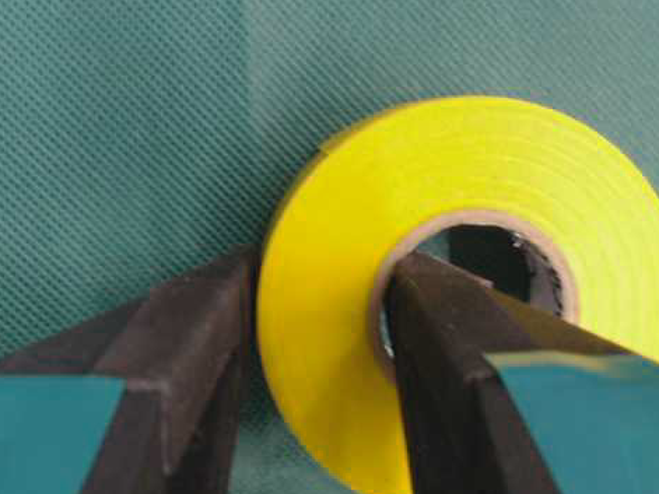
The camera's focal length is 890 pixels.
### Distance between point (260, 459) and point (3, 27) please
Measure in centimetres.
9 centimetres

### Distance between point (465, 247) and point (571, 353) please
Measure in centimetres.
7 centimetres

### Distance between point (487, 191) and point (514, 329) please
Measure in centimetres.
4 centimetres

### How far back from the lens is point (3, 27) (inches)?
Maybe 6 inches.

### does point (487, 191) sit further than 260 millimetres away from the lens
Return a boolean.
false

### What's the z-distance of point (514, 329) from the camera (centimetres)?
Roughly 10 centimetres from the viewpoint.

